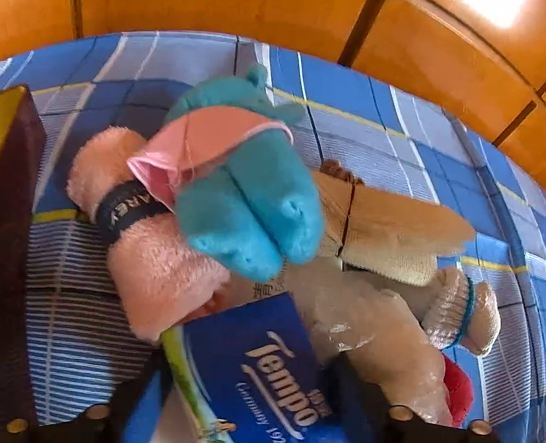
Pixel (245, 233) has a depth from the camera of 3 in.
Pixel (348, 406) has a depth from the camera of 3 in.
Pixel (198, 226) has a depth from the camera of 3 in.
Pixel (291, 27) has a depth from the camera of 13 in.
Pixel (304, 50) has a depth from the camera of 14 in.
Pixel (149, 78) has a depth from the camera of 9 in.
